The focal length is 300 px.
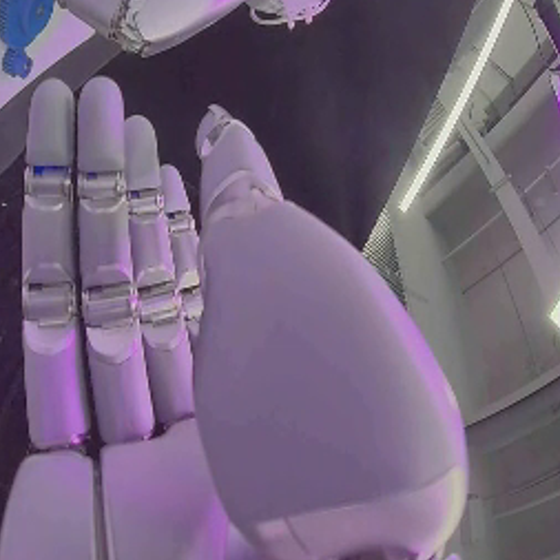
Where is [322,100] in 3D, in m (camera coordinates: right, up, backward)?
(0.156, 0.503, -0.973)

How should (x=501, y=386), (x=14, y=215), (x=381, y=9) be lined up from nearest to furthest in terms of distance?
(x=14, y=215) → (x=381, y=9) → (x=501, y=386)

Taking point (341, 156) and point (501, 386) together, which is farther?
point (501, 386)

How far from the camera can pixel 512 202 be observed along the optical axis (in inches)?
71.61

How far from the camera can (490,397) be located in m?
1.850

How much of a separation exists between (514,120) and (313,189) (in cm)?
241.3

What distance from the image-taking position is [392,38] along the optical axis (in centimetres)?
90.3

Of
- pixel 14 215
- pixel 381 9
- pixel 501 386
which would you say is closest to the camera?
pixel 14 215

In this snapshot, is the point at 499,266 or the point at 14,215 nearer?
the point at 14,215

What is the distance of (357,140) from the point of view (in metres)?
1.066

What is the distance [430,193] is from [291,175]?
238.7 cm

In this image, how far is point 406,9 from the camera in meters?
0.858

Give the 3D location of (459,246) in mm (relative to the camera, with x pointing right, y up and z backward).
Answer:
(1667, 204, -2508)

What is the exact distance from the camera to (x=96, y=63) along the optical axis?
0.350 metres

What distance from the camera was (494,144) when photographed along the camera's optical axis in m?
2.284

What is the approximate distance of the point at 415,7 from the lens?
0.857 meters

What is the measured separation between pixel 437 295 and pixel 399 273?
0.509 m

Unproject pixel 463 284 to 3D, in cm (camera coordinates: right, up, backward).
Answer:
(164.2, -7.1, -241.8)

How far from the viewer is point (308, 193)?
1131 mm

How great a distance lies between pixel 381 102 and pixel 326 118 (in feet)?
0.756

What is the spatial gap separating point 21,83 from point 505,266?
2905mm

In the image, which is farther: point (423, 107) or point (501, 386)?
point (501, 386)

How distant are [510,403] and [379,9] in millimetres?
1658
